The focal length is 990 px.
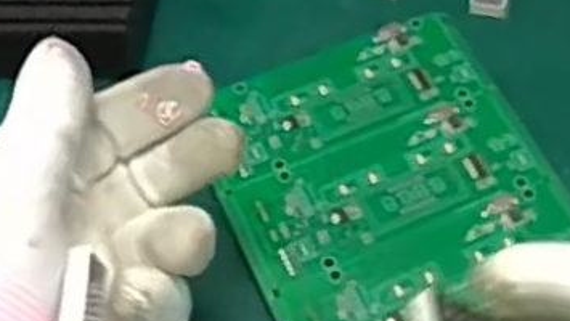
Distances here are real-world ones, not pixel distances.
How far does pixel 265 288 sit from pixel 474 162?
93 mm

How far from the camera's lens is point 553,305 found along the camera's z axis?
0.246m

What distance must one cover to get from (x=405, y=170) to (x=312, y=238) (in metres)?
0.045

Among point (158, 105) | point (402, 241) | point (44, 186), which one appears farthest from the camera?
point (402, 241)

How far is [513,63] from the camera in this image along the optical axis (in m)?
0.399

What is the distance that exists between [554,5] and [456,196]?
0.332 feet

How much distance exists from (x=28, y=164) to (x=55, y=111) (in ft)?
0.058

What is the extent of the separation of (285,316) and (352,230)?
0.137ft

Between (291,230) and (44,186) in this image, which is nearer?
(44,186)

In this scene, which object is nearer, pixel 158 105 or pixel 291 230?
pixel 158 105

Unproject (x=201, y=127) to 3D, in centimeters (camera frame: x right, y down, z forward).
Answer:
(-2.6, -1.0, 30.7)

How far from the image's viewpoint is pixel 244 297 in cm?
35.3

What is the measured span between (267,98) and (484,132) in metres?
0.087

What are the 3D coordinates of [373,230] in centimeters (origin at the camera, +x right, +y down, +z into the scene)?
(3.2, 2.6, 36.3)

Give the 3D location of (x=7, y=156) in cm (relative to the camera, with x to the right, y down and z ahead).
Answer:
(-7.7, -0.1, 28.0)

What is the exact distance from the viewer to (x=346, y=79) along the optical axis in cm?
40.0

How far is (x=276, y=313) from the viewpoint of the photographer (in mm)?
348

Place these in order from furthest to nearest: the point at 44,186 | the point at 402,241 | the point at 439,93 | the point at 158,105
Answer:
the point at 439,93 > the point at 402,241 > the point at 158,105 > the point at 44,186

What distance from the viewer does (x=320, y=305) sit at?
1.142ft

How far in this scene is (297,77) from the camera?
40.2 centimetres

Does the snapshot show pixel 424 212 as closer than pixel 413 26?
Yes

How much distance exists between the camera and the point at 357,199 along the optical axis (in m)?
0.370

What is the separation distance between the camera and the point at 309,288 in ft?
1.155
